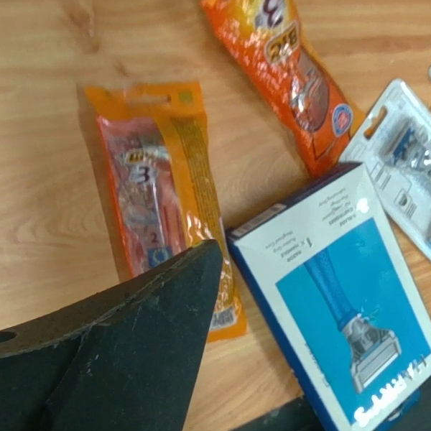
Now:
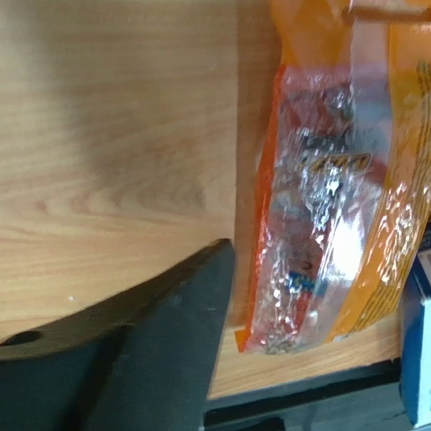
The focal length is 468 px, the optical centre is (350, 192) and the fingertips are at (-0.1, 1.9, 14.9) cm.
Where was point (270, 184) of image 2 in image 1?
[118, 204]
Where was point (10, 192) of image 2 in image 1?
out of view
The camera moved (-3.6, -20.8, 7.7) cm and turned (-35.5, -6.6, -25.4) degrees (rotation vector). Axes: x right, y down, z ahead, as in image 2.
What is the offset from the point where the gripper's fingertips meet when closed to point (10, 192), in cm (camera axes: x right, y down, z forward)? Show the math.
In image 1: out of view, so can't triangulate
Estimated depth: about 13.2 cm
Right of the camera = (x - centre x) * depth / focal length = (10 - 350) * 13.2 / 468 = -9.6 cm
Down from the camera = (y - centre y) * depth / focal length = (192 - 192) * 13.2 / 468 = 0.0 cm
Offset = (right, down, depth) - fingertips = (-9.6, 0.0, 13.2) - (-0.1, 1.9, 14.9) = (-9.5, -1.9, -1.7) cm
Between the fingers? no
